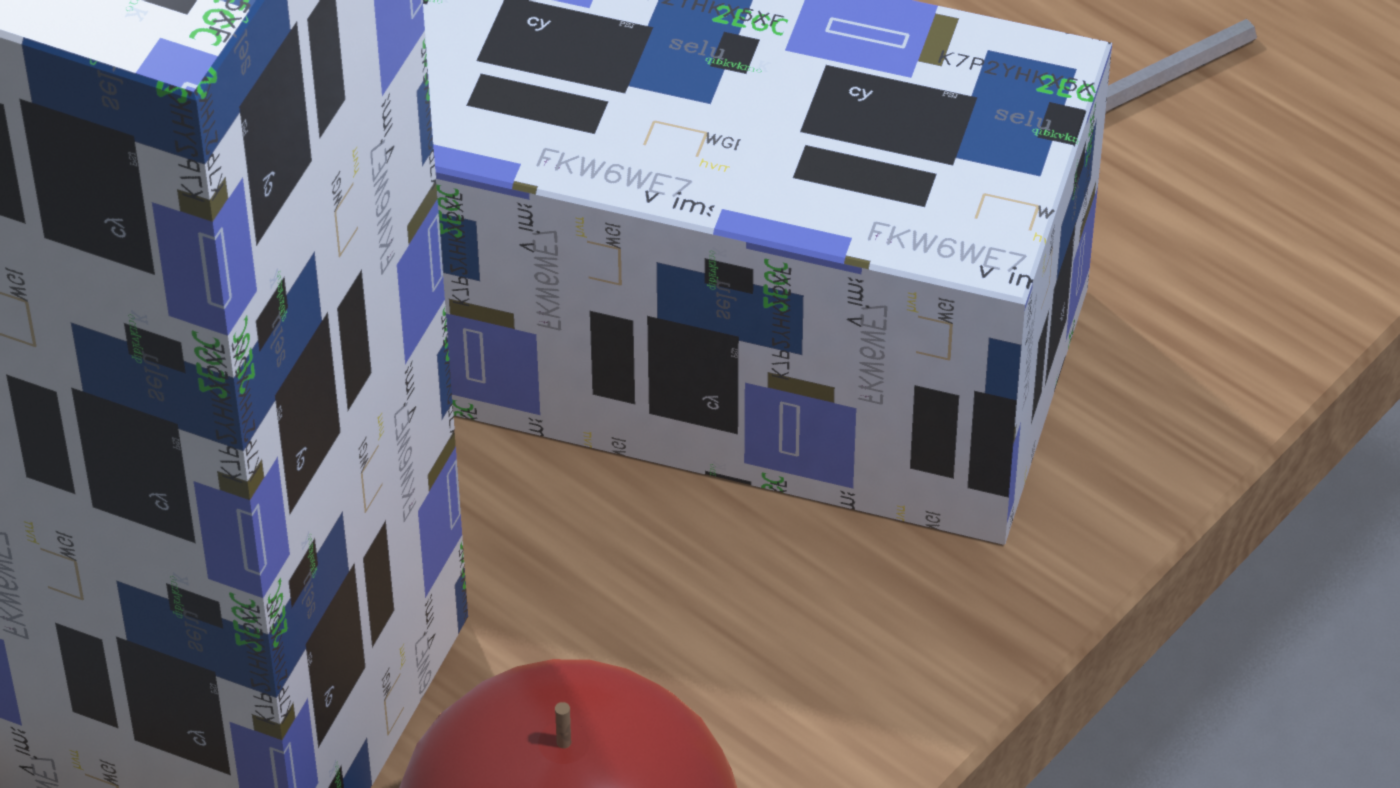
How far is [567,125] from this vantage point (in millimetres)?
823

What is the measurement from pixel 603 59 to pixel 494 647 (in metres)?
0.11

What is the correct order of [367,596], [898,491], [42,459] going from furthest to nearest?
[898,491], [367,596], [42,459]

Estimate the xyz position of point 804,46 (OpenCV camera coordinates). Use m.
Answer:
(0.020, -0.066, 0.835)

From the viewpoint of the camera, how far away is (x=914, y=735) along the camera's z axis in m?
0.82

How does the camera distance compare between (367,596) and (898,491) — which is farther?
(898,491)

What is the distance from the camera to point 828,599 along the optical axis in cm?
84.5

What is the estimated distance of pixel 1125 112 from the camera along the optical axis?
92.4 cm

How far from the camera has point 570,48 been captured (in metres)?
0.83

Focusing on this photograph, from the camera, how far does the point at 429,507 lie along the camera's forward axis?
0.80m

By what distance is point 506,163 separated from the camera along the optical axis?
2.679 feet

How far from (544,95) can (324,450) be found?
11.9 cm

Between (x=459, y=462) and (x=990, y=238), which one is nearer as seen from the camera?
(x=990, y=238)

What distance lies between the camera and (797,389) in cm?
83.4

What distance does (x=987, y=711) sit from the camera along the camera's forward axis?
82.8 centimetres

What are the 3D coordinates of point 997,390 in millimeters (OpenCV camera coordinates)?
(55, -1, 817)

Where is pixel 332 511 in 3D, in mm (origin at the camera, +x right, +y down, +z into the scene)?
(-62, 20, 747)

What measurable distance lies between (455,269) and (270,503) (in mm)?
129

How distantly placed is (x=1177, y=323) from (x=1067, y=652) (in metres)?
0.09

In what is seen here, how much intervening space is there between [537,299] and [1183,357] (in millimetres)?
135

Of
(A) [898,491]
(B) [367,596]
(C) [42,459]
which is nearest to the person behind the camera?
(C) [42,459]

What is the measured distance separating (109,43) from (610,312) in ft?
0.68
